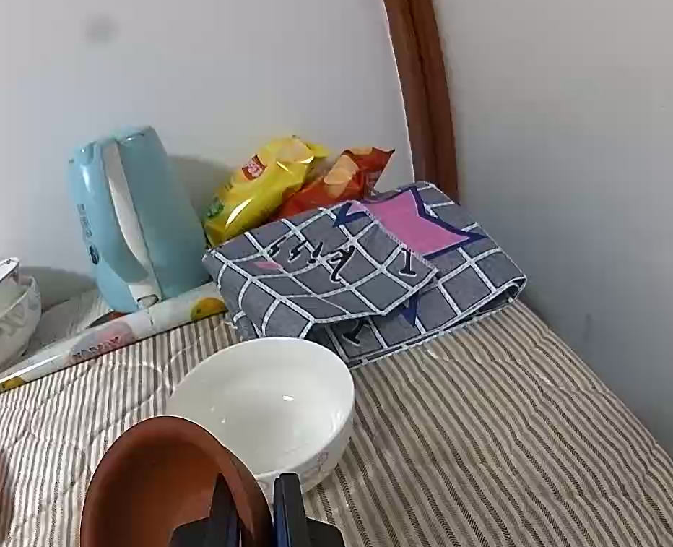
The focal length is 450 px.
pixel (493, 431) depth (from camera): 0.291 m.
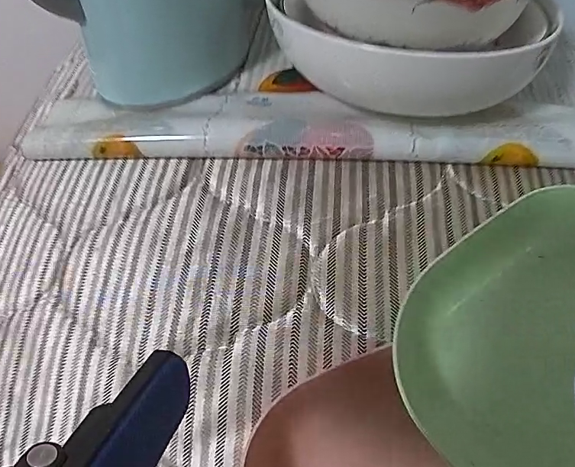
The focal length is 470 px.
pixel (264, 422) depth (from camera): 0.173 m.
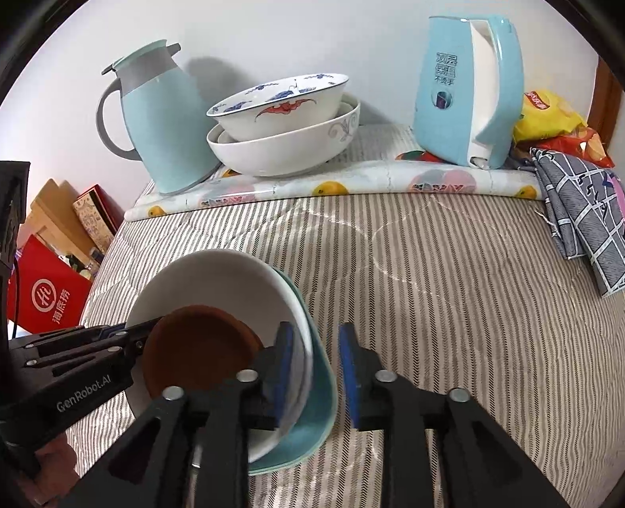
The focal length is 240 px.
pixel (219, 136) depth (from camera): 0.274 m.
